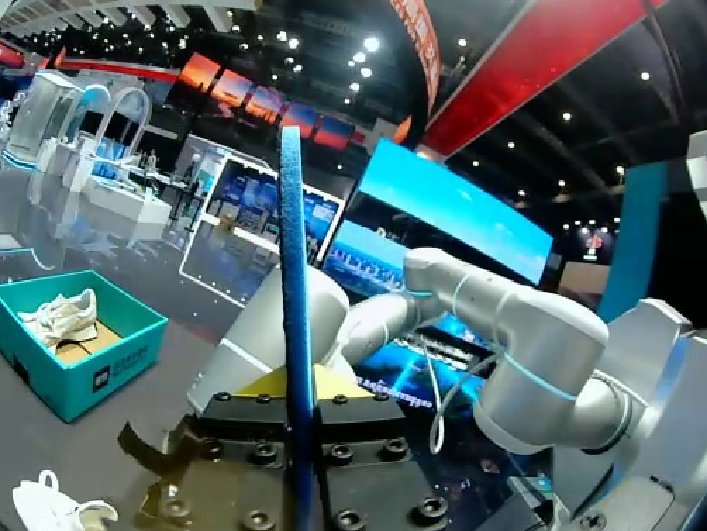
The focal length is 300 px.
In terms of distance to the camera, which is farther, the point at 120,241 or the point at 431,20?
the point at 431,20

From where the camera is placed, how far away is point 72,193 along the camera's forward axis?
3.426m

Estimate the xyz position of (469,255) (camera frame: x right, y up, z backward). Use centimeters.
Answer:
(99.5, 7.9, -241.4)

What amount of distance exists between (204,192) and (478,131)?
5760mm

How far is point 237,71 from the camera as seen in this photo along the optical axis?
5.633m

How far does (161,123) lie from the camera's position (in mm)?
5340

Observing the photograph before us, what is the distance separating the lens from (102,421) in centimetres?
35.9

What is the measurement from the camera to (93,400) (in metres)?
0.367

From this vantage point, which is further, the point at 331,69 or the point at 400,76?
the point at 331,69

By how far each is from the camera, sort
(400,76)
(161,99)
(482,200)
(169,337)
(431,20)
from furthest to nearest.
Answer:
(161,99) > (400,76) > (431,20) > (482,200) > (169,337)

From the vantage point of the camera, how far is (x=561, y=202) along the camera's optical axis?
5768 mm

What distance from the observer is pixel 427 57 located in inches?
156.78

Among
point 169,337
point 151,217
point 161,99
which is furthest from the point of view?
point 161,99

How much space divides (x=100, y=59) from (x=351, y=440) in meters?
10.237

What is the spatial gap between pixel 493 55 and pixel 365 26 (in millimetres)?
2178

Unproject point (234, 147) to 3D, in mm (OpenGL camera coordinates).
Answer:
(-2608, 2660, -5918)

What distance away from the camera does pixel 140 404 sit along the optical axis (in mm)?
473

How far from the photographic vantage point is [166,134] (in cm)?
540.9

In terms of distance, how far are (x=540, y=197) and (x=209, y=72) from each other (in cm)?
866.0

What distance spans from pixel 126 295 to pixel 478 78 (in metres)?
5.172

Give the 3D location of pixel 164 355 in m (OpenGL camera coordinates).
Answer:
(-0.530, -0.264, -0.697)

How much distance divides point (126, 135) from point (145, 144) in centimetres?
76.0

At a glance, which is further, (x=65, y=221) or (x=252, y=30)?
(x=252, y=30)
